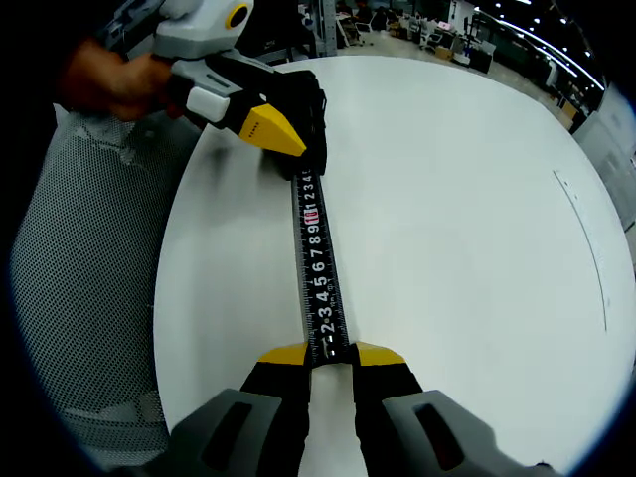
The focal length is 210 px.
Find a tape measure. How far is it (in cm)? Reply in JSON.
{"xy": [323, 313], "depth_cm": 12.1}
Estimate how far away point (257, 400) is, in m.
0.054
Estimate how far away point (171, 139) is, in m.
0.211
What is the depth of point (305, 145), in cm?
15.2
